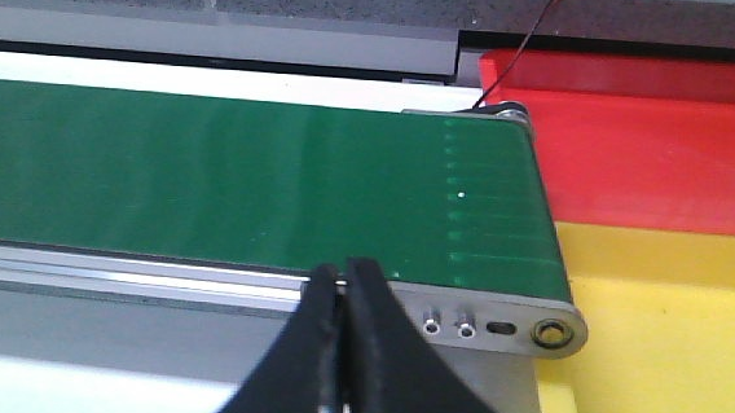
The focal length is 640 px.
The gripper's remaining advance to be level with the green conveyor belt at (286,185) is 8in.
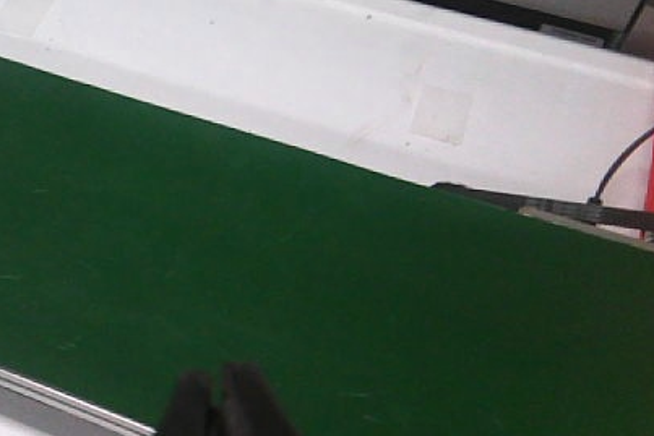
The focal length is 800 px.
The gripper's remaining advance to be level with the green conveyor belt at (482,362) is 7in.
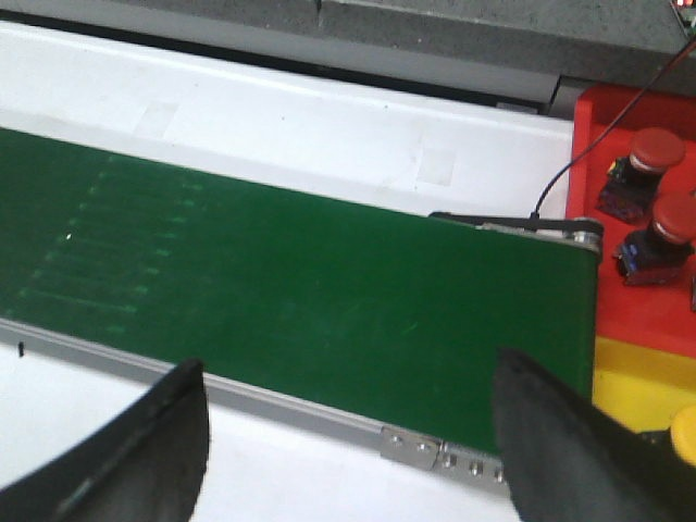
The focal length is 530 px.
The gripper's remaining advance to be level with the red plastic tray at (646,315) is 10in.
